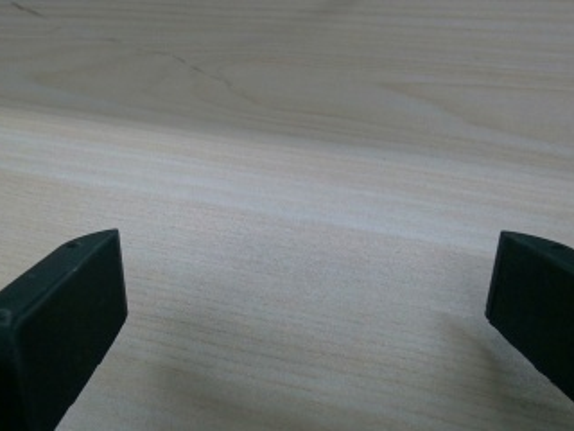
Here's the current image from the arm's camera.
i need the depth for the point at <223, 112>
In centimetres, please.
20 centimetres
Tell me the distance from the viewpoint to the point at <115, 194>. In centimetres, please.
17 centimetres
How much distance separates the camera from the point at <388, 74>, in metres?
0.21 metres
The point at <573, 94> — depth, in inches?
7 inches
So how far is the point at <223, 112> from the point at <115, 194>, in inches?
3 inches
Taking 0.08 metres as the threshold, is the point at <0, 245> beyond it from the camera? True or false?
true
